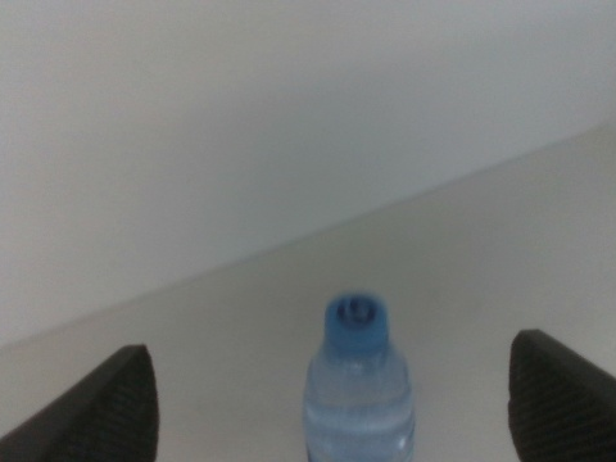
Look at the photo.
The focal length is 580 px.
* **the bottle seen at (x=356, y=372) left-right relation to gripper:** Right
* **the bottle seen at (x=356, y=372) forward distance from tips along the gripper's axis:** 16.5 cm
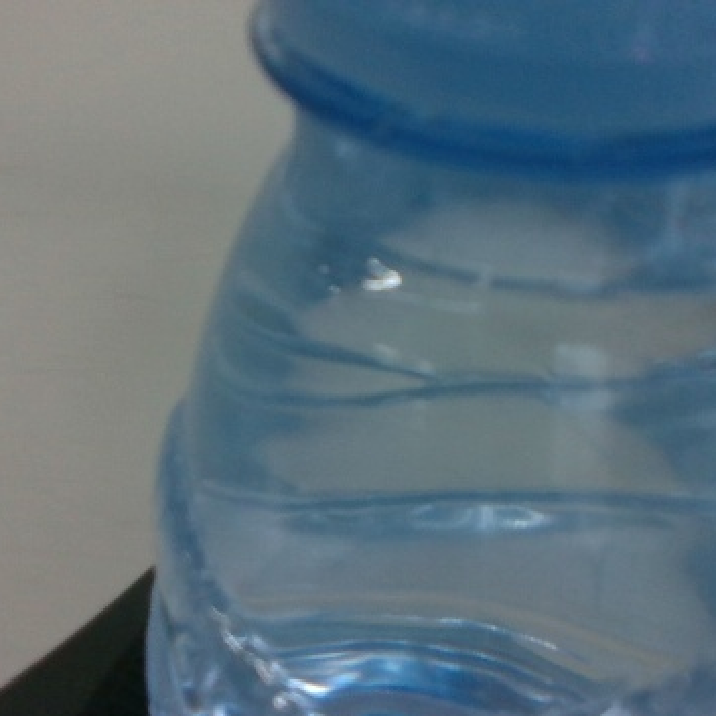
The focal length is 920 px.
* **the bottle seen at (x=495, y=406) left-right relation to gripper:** Right
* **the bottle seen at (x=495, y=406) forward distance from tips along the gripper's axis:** 12.5 cm
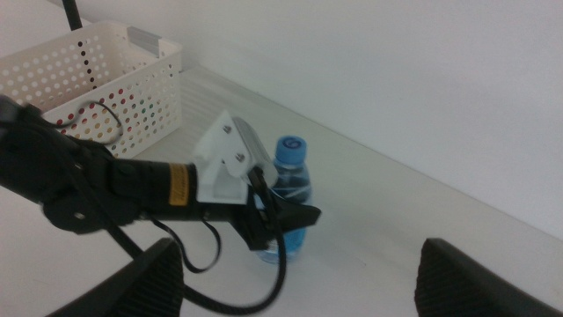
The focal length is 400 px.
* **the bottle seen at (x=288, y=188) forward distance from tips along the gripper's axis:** 25.4 cm
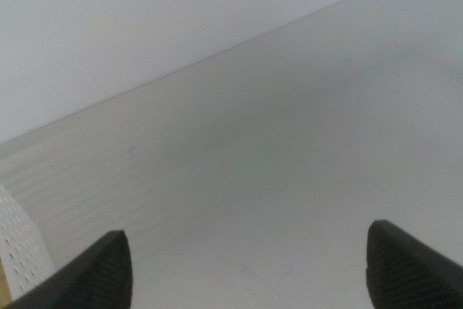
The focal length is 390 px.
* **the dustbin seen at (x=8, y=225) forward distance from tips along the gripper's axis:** 18.5 cm
